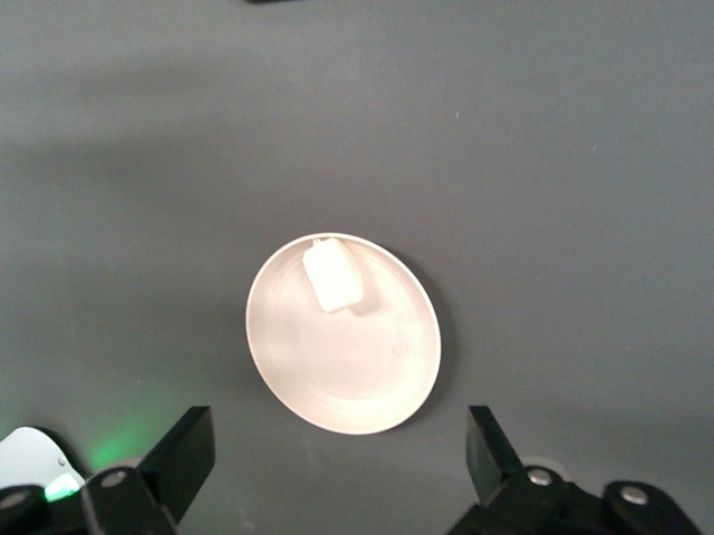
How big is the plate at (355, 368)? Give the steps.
Physical size ~ 19.7 cm
Opposite edges: (268, 259), (417, 408)
Size in pixels = sqrt((417 - 268)**2 + (408 - 259)**2) = 211 px
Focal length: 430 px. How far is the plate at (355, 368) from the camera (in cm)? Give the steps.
Depth = focal length * physical size / size in pixels = 430 * 19.7 / 211 = 40.1 cm
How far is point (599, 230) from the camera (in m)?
0.343
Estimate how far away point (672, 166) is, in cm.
31.9
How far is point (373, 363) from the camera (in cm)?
42.4
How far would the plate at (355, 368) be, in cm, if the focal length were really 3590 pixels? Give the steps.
Depth = focal length * physical size / size in pixels = 3590 * 19.7 / 211 = 335.2 cm
